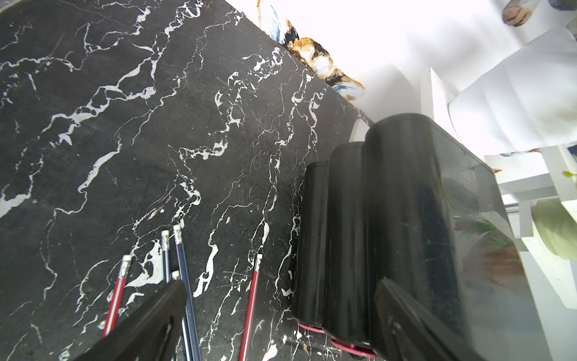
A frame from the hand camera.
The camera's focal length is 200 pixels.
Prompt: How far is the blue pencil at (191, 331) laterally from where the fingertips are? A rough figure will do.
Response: left by 9 centimetres

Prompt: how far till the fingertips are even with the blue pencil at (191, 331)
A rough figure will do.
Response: about 5 centimetres

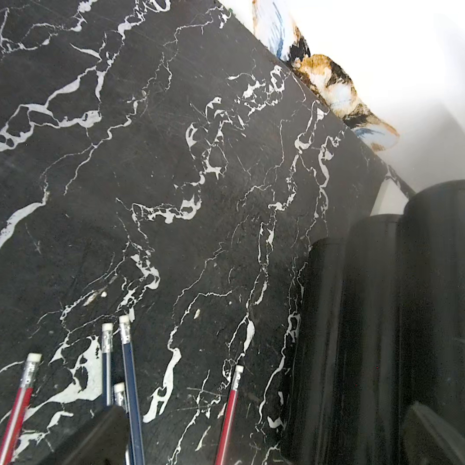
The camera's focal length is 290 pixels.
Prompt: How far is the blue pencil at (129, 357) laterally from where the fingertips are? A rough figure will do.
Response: left by 10 centimetres

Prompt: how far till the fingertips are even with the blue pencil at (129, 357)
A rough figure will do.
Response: about 10 centimetres

